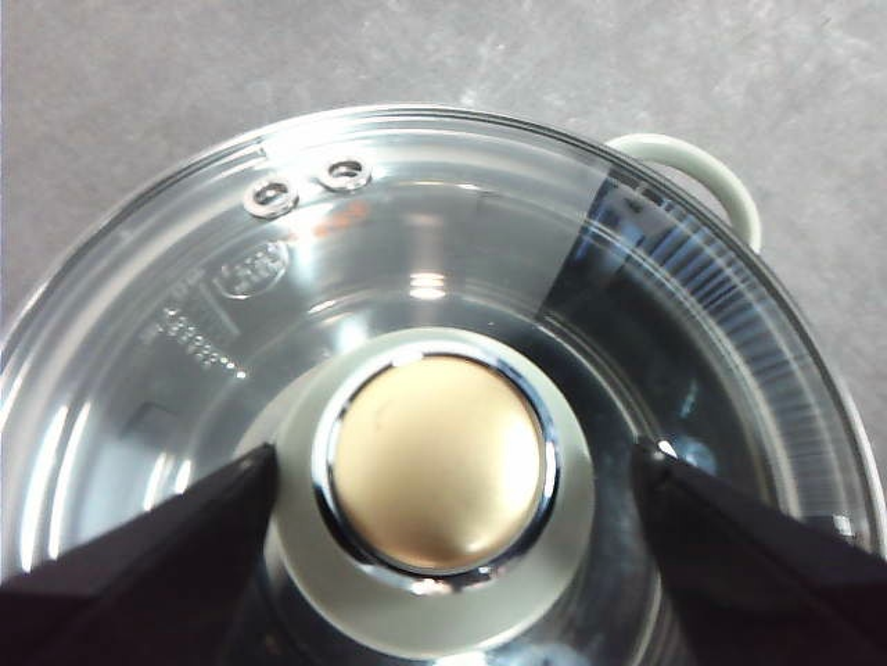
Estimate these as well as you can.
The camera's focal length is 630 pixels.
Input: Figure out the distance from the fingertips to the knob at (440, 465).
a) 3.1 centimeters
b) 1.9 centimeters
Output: b) 1.9 centimeters
